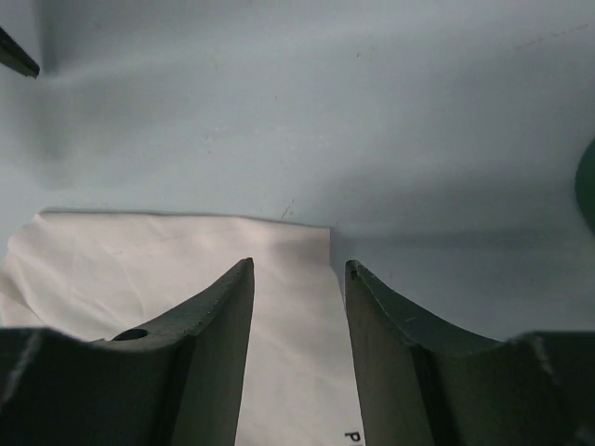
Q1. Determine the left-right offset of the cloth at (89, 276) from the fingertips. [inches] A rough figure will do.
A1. That's 5 inches to the left.

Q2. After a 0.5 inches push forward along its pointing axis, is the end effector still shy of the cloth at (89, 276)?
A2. Yes.

